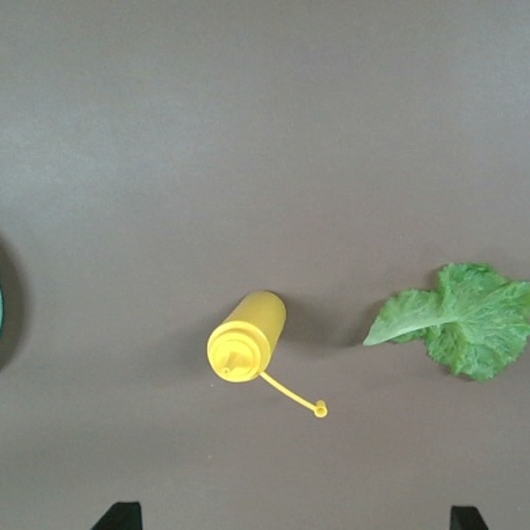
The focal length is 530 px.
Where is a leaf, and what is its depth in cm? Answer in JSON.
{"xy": [472, 321], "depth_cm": 50.7}
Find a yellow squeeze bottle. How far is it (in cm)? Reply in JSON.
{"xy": [240, 349], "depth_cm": 37.7}
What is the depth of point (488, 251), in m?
0.512
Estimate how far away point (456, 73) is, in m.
0.470
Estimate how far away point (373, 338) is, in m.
0.499
